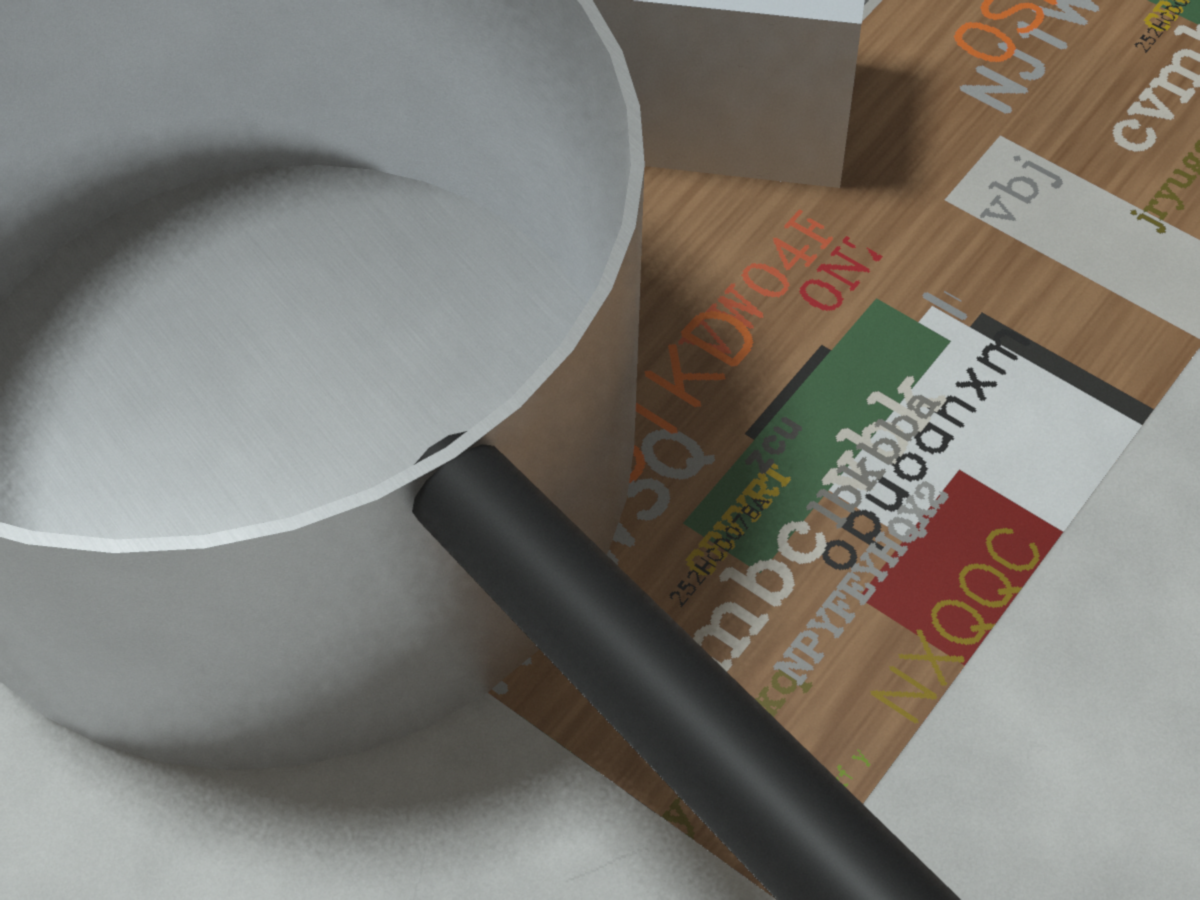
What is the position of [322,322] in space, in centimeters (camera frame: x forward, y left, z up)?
(53.0, 7.8, 3.6)

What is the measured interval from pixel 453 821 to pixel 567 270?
164 mm

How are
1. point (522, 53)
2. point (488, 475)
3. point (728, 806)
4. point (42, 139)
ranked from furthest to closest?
point (42, 139), point (522, 53), point (488, 475), point (728, 806)

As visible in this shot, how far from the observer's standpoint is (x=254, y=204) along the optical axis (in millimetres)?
554

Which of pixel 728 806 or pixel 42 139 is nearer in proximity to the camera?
pixel 728 806

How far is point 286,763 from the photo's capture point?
46.1 cm

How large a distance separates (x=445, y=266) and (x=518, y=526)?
193mm

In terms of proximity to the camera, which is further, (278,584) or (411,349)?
(411,349)

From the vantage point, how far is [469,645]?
445 mm

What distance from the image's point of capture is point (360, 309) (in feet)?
1.75

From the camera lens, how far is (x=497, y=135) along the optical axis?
0.52m

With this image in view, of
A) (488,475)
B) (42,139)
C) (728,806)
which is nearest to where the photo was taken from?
(728,806)

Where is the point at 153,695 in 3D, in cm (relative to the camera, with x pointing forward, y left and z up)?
(42.6, 10.1, -5.6)

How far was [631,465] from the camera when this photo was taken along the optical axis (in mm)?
508

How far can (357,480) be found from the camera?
1.647 ft

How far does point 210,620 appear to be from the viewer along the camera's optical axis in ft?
1.28

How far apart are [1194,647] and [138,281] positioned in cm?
30.6

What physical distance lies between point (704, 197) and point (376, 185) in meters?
0.10

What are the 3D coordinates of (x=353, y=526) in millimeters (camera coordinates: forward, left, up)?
(374, 49, -15)

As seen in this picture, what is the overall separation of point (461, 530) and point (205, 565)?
0.05 meters

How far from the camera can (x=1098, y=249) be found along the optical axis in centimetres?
54.3

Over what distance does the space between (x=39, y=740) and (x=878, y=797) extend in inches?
8.18

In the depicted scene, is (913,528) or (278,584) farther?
(913,528)
